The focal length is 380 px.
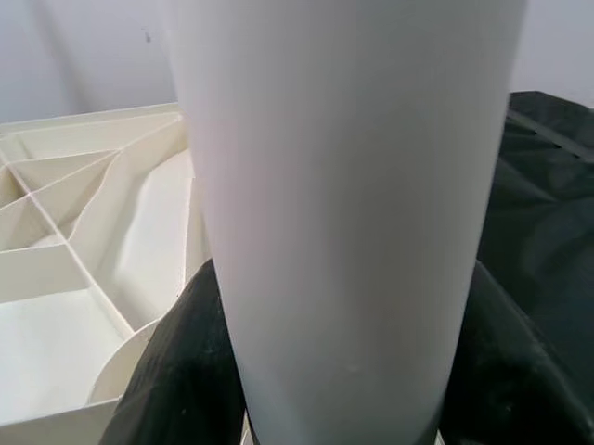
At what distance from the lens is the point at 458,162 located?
50 mm

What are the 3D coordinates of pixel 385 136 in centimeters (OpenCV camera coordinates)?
(1.1, -1.0, 4.6)

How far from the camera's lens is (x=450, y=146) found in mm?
48

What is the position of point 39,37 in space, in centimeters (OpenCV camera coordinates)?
(-37.1, -26.2, 54.0)

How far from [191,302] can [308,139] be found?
1.43 inches

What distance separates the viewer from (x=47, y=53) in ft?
1.802

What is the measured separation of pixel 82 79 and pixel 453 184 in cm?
65.2

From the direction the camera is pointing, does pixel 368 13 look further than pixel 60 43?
No

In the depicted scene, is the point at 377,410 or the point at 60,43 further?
the point at 60,43

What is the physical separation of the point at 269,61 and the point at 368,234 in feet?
0.084

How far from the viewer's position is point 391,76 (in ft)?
0.139

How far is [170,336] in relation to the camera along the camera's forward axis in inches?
2.36

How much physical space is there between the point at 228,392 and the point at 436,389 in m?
0.033

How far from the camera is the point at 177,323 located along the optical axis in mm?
62

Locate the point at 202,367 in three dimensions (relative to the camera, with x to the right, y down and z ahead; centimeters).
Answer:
(-1.4, 2.3, 5.7)

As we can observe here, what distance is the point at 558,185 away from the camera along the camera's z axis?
268 mm

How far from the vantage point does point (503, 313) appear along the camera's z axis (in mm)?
61

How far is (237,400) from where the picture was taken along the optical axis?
0.063 metres

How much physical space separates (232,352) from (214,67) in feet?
0.142
